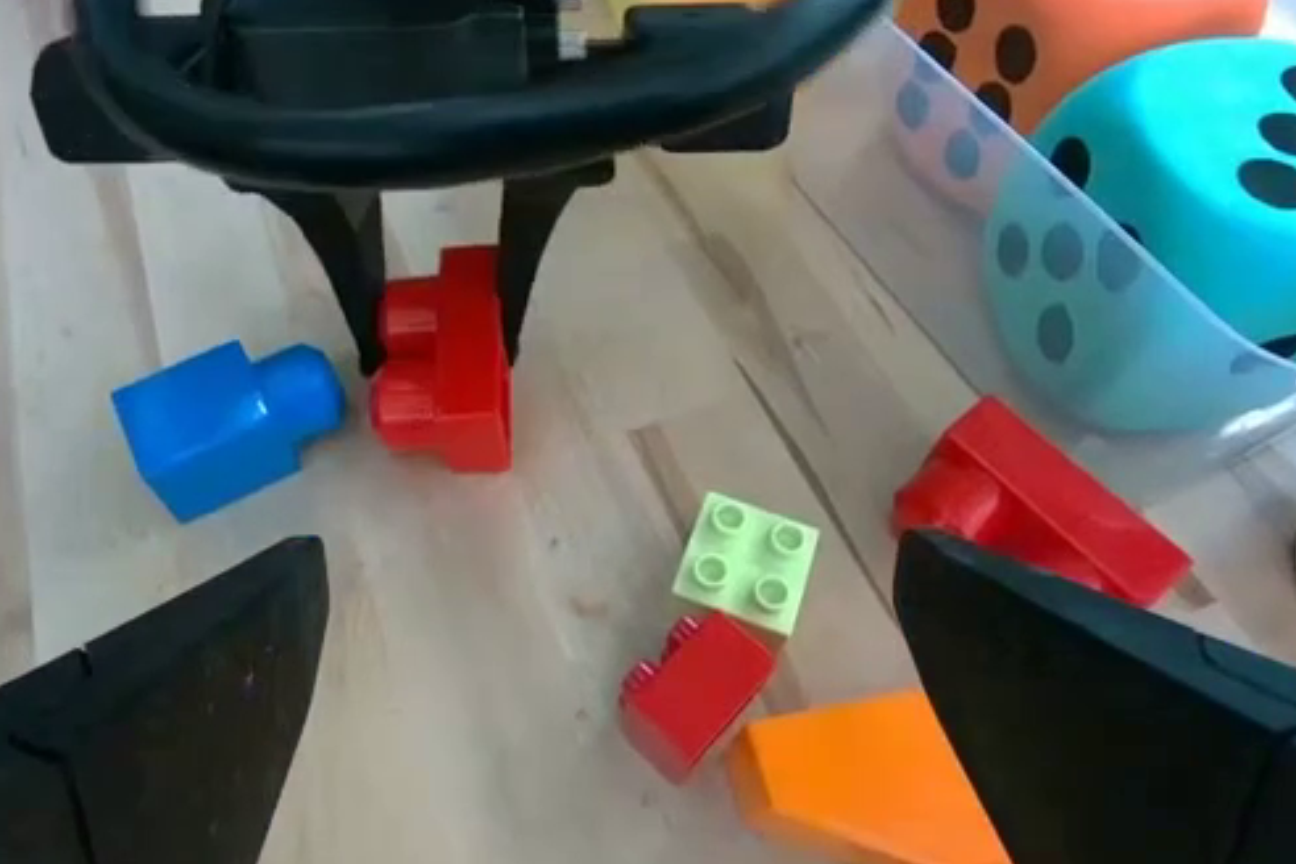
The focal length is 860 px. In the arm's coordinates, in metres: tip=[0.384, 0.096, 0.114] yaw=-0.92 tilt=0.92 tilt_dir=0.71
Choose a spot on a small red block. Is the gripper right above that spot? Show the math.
Small red block: at (688, 694)
Going straight down, the gripper lands at: (630, 772)
Gap right in the picture ≈ 0.013 m
Gap up in the picture ≈ 0.011 m
Picture right, in the arm's axes = (cos(yaw), sin(yaw)) = (cos(-0.92), sin(-0.92)) = (0.606, -0.796)
Picture up, in the arm's axes = (-sin(yaw), cos(yaw)) = (0.796, 0.606)
Move = gap right × picture right + gap up × picture up = 0.013 × (0.606, -0.796) + 0.011 × (0.796, 0.606) = (0.017, -0.004) m
Goal = tip + move = (0.384, 0.096) + (0.017, -0.004) = (0.401, 0.092) m
Length of the move = √(0.017² + (-0.004)²) = 0.017 m
Lined up (within 0.02 m)? 0.017 < 0.02, so yes
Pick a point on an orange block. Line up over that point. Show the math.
Orange block: at (852, 786)
Going straight down, the gripper lands at: (630, 772)
Gap right in the picture ≈ 0.048 m
Gap up in the picture ≈ -0.009 m
Picture right, in the arm's axes = (cos(yaw), sin(yaw)) = (cos(-0.92), sin(-0.92)) = (0.606, -0.796)
Picture up, in the arm's axes = (-sin(yaw), cos(yaw)) = (0.796, 0.606)
Move = gap right × picture right + gap up × picture up = 0.048 × (0.606, -0.796) + (-0.009) × (0.796, 0.606) = (0.022, -0.044) m
Goal = tip + move = (0.384, 0.096) + (0.022, -0.044) = (0.406, 0.052) m
Length of the move = √(0.022² + (-0.044)²) = 0.049 m
Lined up to begin with (within 0.02 m)? 0.049 ≥ 0.02, so no
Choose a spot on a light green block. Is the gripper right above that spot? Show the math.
Light green block: at (746, 562)
Going straight down, the gripper lands at: (630, 772)
Gap right in the picture ≈ 0.031 m
Gap up in the picture ≈ 0.048 m
Picture right, in the arm's axes = (cos(yaw), sin(yaw)) = (cos(-0.92), sin(-0.92)) = (0.606, -0.796)
Picture up, in the arm's axes = (-sin(yaw), cos(yaw)) = (0.796, 0.606)
Move = gap right × picture right + gap up × picture up = 0.031 × (0.606, -0.796) + 0.048 × (0.796, 0.606) = (0.057, 0.004) m
Goal = tip + move = (0.384, 0.096) + (0.057, 0.004) = (0.441, 0.100) m
Length of the move = √(0.057² + 0.004²) = 0.057 m
Lined up (within 0.02 m)? 0.057 ≥ 0.02, so no
